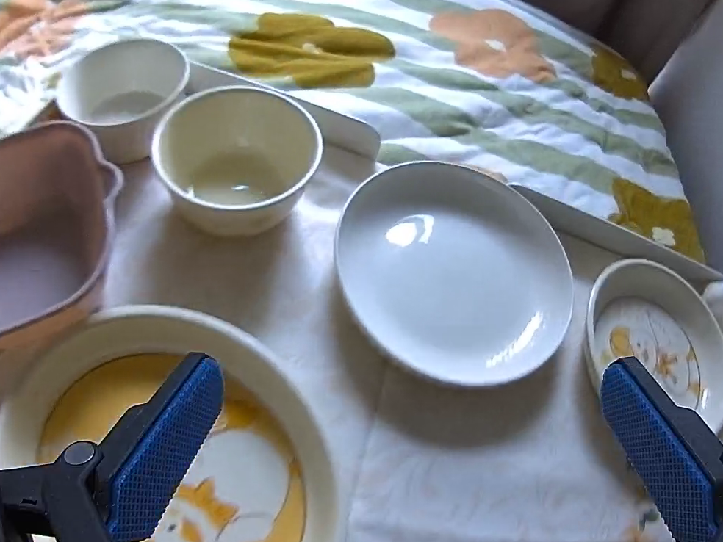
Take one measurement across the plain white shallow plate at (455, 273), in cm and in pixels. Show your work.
Physical size: about 18.5 cm
Edge pixels: (340, 219), (566, 332)
Size in pixels = sqrt((566 - 340)^2 + (332 - 219)^2) = 253 px
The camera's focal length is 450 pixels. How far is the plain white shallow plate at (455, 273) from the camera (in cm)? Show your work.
Depth = focal length * physical size / size in pixels = 450 * 18.5 / 253 = 32.9 cm
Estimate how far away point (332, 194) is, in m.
0.350
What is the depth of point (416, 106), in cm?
72.4
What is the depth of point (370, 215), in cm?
34.4
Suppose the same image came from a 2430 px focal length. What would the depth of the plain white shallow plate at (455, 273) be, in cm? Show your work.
Depth = focal length * physical size / size in pixels = 2430 * 18.5 / 253 = 177.7 cm
